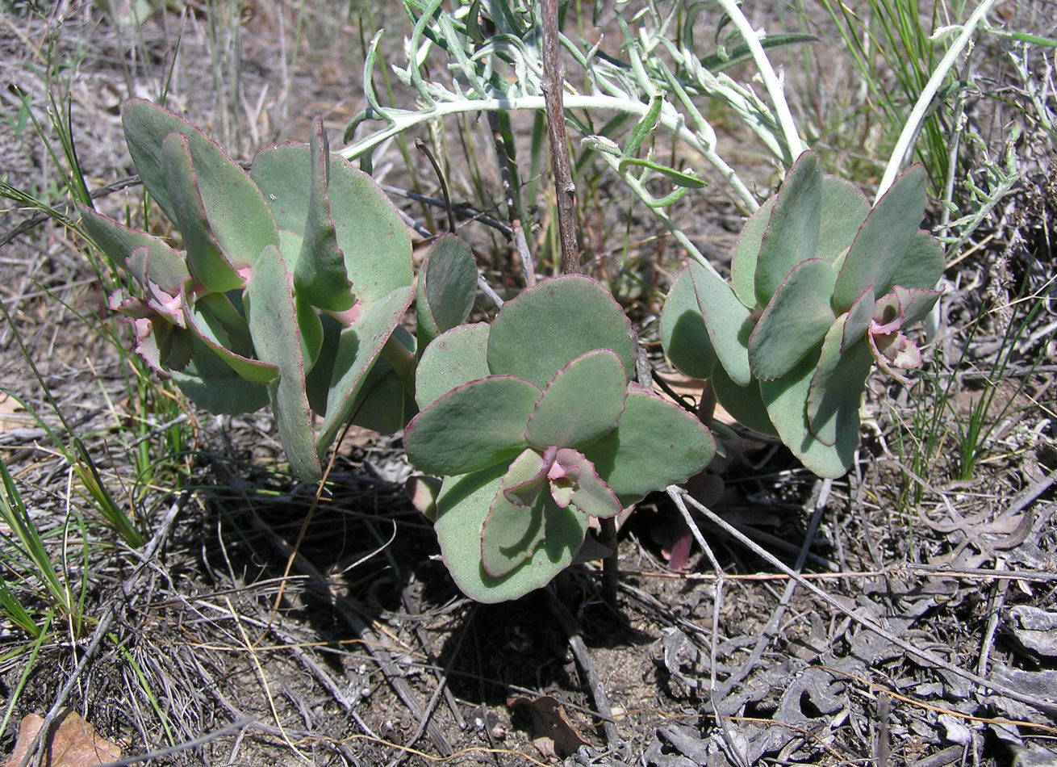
Q: I'd like the distance from the camera to the rosette of fleshy leaves at (265, 280).
A) 8.7 cm
B) 22.7 cm
C) 14.1 cm
A: B
Q: Estimate the brown dead leaf at (549, 726)'s real width, not how big it looks in the image.
A: 1.1 cm
Q: Check the length of the leaf with reddish margin at (283, 355).
A) 4.9 cm
B) 8.9 cm
C) 2.7 cm
D) 16.1 cm
A: A
Q: which is deeper the brown dead leaf at (549, 726) or the leaf with reddish margin at (283, 355)
A) the brown dead leaf
B) the leaf with reddish margin
A: A
